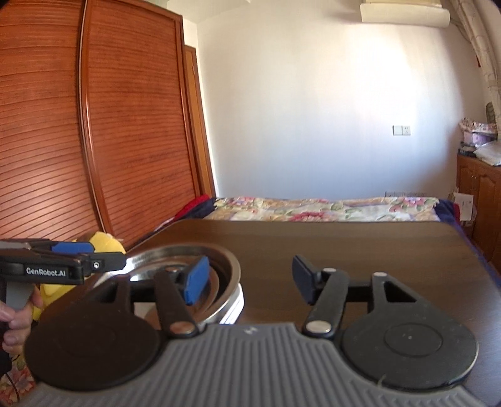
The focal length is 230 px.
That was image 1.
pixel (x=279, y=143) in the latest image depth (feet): 7
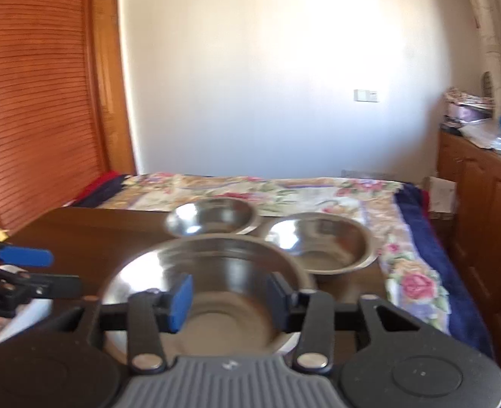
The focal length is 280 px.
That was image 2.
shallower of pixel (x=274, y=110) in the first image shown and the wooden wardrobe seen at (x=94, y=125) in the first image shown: wooden wardrobe seen at (x=94, y=125) in the first image shown
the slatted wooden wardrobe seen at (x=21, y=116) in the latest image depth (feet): 3
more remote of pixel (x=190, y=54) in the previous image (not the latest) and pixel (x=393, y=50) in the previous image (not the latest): pixel (x=190, y=54) in the previous image (not the latest)
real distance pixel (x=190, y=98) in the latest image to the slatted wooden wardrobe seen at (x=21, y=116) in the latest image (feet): 5
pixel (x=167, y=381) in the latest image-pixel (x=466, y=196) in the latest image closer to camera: pixel (x=167, y=381) in the latest image
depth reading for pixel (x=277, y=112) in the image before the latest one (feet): 7
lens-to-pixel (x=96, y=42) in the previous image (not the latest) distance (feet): 2
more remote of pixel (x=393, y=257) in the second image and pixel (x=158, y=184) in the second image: pixel (x=158, y=184) in the second image
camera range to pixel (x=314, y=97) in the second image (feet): 6
